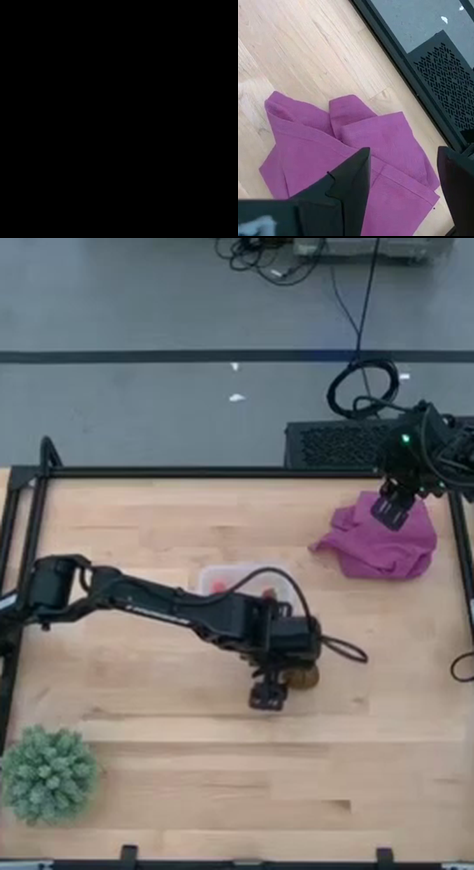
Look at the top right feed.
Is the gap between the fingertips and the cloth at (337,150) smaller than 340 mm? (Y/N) Y
